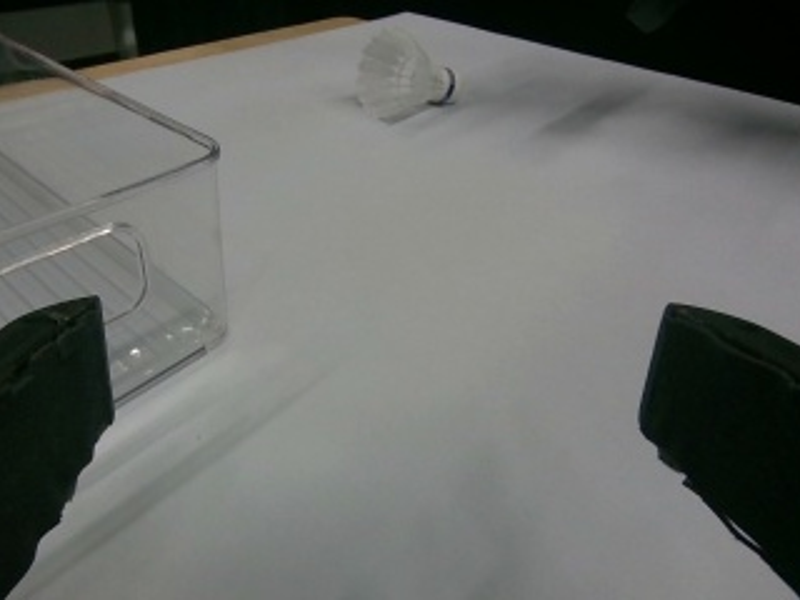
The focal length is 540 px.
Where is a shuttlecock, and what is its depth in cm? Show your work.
Pixel: (401, 76)
Endpoints: (364, 50), (428, 106)
Size in the image = √((428 − 364)² + (106 − 50)²) = 85 px
Actual size ≈ 6.4 cm
Depth = focal length × actual size / size in the image = 540 × 6.4 / 85 = 40.7 cm
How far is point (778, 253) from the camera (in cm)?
28.6
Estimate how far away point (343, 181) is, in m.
0.322
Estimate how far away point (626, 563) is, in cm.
15.3
